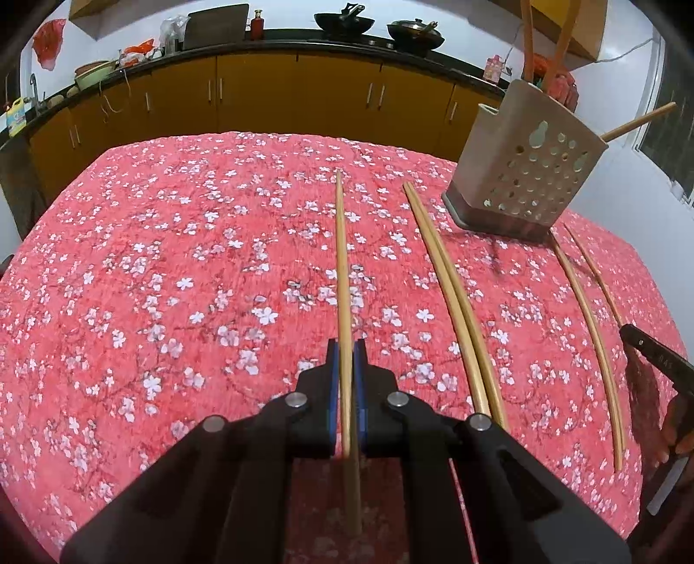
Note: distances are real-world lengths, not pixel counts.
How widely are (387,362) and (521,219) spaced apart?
0.203 meters

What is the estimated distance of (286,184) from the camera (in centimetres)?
22.1

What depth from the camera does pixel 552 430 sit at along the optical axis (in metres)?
0.111

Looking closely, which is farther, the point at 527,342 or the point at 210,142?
the point at 210,142

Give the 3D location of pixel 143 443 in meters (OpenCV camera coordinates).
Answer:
(-0.095, 0.075, 0.080)

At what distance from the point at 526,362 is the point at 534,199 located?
0.154 meters

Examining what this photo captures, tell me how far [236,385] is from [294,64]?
129.5 cm

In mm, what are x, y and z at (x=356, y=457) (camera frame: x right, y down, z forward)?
(4, 73, 94)

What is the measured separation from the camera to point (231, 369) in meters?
0.116

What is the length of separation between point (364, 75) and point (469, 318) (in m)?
1.256

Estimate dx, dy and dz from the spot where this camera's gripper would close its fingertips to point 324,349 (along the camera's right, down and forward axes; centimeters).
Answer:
(-1.0, -0.1, 0.1)

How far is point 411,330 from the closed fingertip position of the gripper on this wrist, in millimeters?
42

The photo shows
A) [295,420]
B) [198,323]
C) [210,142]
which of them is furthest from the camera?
[210,142]

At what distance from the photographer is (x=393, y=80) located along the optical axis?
3.173 feet

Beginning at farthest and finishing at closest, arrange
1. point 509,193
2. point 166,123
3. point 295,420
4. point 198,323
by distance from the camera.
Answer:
point 166,123 → point 509,193 → point 198,323 → point 295,420

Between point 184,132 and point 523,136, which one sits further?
point 184,132

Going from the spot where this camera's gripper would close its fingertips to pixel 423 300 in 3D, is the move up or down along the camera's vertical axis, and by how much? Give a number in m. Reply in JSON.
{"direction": "up", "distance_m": 0.024}

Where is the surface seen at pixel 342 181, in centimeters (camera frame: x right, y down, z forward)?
(-0.3, -9.4, 23.5)

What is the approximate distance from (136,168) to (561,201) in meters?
0.468

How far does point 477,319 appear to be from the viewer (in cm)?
15.9

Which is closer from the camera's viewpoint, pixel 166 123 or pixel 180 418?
pixel 180 418

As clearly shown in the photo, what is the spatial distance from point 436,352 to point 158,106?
1.574 meters

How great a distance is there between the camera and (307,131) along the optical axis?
3.829 ft

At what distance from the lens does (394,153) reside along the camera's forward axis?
0.984ft

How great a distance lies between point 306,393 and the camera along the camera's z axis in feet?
0.272

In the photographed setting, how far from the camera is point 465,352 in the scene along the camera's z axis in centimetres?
13.9

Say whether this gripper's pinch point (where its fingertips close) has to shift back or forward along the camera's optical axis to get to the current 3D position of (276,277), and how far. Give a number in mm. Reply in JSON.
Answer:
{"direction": "forward", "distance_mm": 25}
